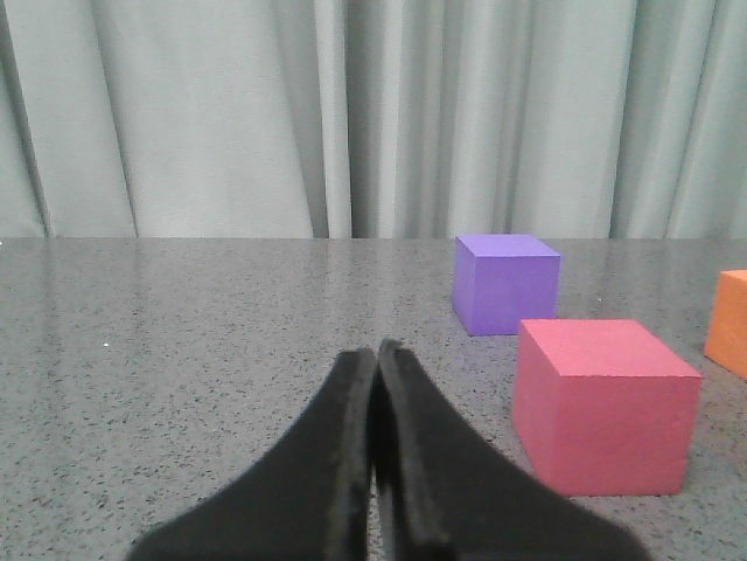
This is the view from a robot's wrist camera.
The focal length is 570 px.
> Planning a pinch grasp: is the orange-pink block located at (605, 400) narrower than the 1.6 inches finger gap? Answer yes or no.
No.
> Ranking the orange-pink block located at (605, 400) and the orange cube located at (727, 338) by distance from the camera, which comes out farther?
The orange cube.
